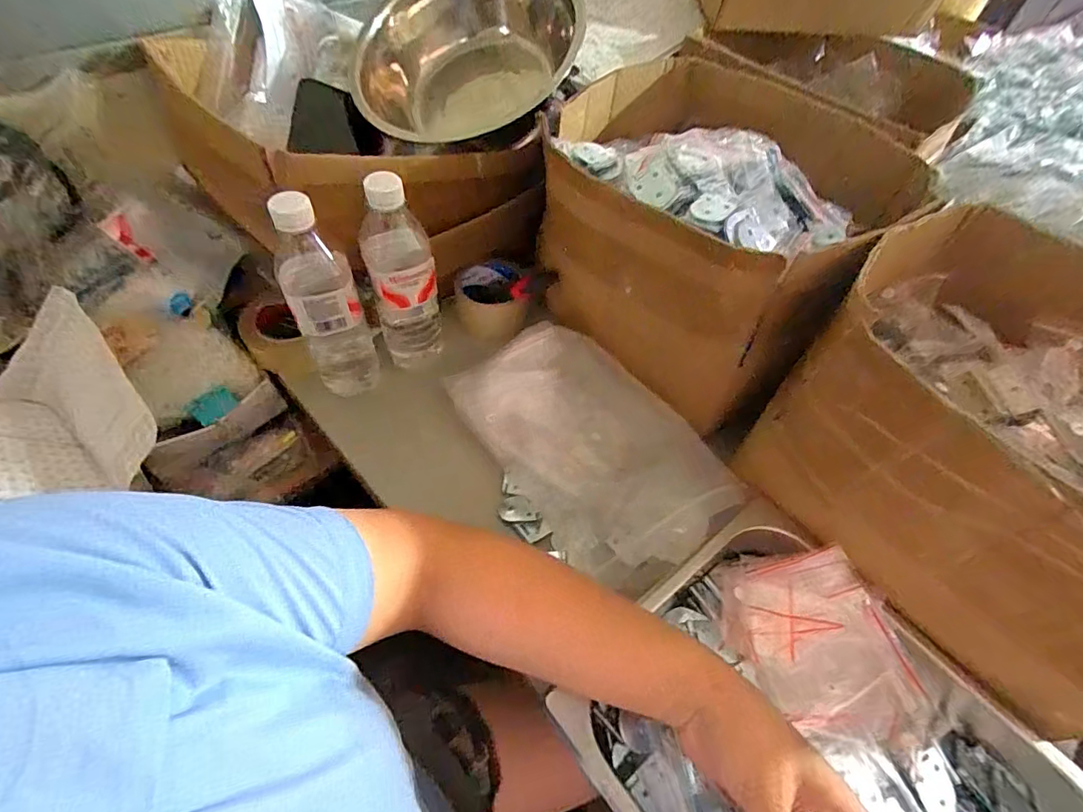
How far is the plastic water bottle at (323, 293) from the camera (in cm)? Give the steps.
Endpoints: (277, 193), (365, 390)
True span ≈ 20.9 cm
Span in pixels = √((365 - 277)² + (390 - 193)²) = 216 px
Focal length ≈ 500 px
Depth = focal length · true span / span in pixels = 500 · 20.9 / 216 = 48.4 cm
